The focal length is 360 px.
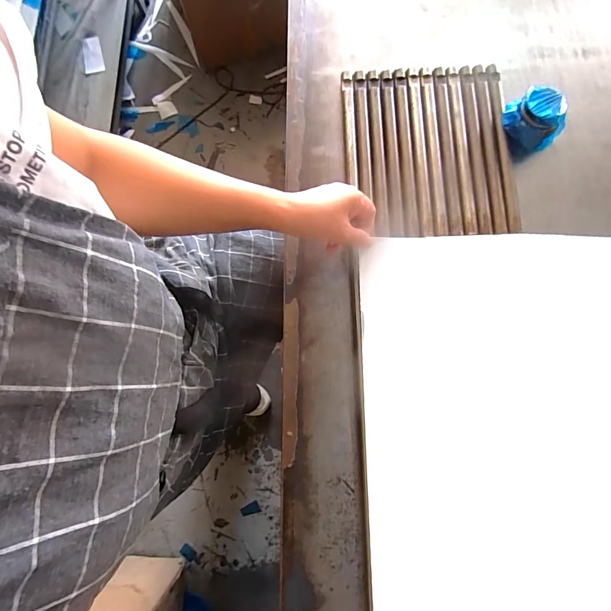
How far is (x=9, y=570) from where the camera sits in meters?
0.169

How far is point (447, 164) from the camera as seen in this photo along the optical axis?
47.9 cm

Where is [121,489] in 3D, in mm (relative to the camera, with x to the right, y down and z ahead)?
(-117, 116, 230)

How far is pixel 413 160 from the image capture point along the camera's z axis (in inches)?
19.12

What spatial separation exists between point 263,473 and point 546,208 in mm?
1111

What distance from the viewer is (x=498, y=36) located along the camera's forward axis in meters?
0.527

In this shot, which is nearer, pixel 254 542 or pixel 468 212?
pixel 468 212

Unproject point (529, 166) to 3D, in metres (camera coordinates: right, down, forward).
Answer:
(0.307, -0.190, 0.497)

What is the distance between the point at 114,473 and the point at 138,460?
2.3 centimetres

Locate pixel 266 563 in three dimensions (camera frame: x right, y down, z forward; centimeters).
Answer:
(-12.6, 82.3, 116.1)

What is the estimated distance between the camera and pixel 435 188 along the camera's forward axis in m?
0.473

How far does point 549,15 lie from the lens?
1.788 ft

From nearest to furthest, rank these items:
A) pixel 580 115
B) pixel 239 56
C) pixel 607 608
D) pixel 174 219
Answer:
pixel 174 219
pixel 607 608
pixel 580 115
pixel 239 56

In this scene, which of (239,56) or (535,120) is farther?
(239,56)

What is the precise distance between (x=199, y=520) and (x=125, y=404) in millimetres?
1179

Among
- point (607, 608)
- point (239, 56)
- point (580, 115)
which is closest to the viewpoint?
point (607, 608)

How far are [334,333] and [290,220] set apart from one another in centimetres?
16.0

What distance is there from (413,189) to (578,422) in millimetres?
388

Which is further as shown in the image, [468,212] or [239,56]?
[239,56]

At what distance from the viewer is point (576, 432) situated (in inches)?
19.38

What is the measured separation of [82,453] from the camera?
20.3cm

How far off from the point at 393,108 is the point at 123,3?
1574 mm

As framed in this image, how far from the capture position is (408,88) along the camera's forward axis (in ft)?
1.673
